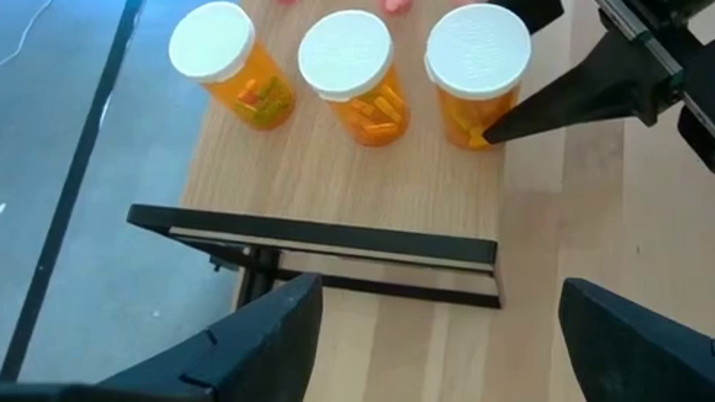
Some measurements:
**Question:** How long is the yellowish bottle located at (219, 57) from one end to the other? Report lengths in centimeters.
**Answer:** Around 7.8 cm

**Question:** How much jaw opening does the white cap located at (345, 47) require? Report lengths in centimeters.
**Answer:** Around 4.5 cm

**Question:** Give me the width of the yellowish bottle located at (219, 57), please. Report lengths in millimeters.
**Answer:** Around 39 mm

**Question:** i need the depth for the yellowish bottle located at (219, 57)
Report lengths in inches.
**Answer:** Around 9.6 in

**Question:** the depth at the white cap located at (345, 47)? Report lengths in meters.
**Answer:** Around 0.227 m

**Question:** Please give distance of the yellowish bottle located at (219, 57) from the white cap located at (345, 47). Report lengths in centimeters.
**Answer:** Around 7.0 cm

